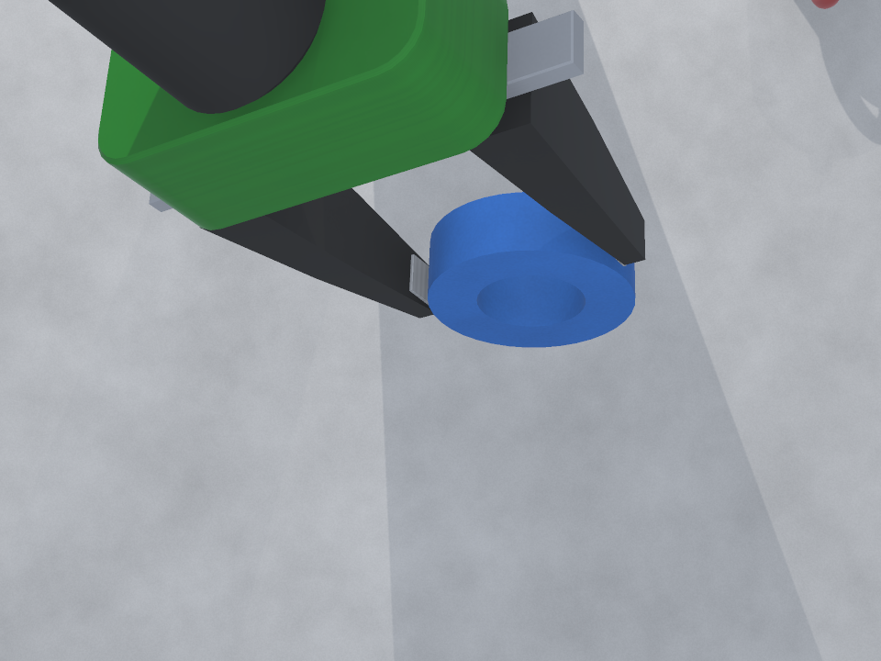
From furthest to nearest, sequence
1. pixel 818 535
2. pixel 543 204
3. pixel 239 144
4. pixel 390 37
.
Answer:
1. pixel 818 535
2. pixel 543 204
3. pixel 239 144
4. pixel 390 37

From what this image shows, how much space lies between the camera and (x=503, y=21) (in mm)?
389

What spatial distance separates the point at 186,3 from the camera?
342 millimetres

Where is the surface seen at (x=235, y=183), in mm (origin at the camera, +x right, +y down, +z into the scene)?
(-50, -36, 397)

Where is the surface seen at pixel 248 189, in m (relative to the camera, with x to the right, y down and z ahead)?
(-0.047, -0.035, 0.400)

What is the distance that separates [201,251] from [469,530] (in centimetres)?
19.6

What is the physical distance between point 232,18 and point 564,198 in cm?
11.0

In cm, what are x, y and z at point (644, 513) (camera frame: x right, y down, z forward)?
(10.2, 9.1, 81.0)

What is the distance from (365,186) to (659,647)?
27.4 centimetres

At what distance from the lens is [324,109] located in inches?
14.47

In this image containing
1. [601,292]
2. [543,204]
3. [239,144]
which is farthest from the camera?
[601,292]

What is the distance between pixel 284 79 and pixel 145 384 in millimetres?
471

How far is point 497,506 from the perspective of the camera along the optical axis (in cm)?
81.1

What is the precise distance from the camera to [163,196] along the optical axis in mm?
405

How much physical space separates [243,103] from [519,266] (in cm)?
11.8

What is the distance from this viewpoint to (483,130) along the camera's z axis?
37.7 cm

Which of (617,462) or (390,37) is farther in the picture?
(617,462)

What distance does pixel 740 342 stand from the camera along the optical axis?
820mm

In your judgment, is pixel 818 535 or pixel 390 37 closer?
pixel 390 37

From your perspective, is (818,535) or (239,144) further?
(818,535)

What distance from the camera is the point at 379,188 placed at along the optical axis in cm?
83.1

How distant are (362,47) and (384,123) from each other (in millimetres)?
20

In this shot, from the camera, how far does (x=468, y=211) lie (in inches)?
18.30
